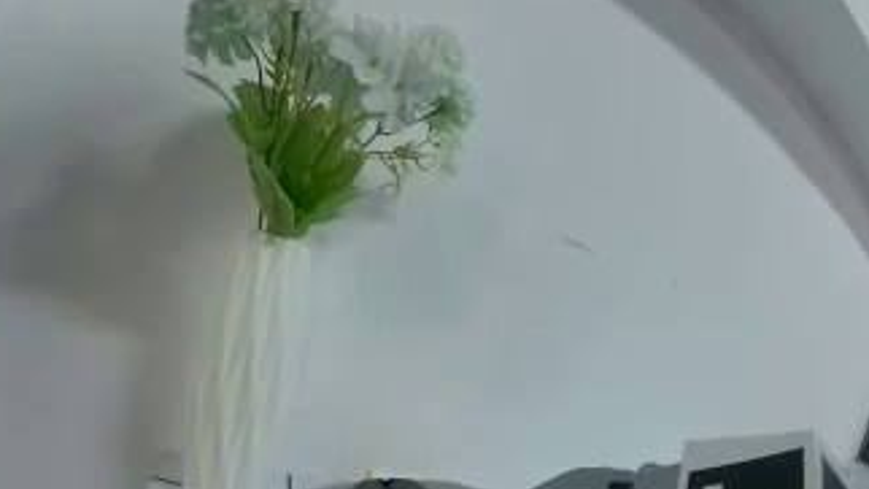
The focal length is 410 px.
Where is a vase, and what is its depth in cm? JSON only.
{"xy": [255, 325], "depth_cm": 24.0}
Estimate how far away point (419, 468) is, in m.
0.386
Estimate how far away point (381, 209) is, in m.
0.340
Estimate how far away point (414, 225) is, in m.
0.350
